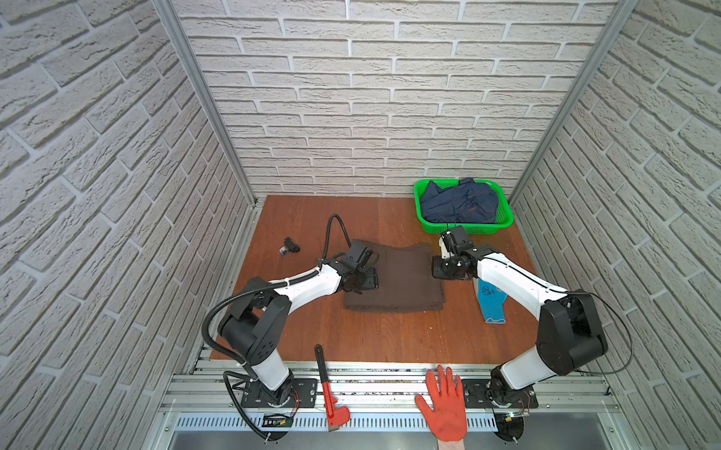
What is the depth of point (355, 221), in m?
1.17
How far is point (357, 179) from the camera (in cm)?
119.2
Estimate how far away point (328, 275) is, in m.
0.61
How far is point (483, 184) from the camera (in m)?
1.17
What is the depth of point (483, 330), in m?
0.88
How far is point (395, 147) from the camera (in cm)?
108.7
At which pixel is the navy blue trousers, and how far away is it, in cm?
(470, 202), 112.9 cm
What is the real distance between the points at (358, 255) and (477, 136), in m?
0.69
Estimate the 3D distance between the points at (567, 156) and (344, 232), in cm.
81.6
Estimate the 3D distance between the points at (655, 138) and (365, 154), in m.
0.84
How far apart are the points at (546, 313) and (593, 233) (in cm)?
53.8
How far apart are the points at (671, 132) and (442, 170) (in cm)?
67.2
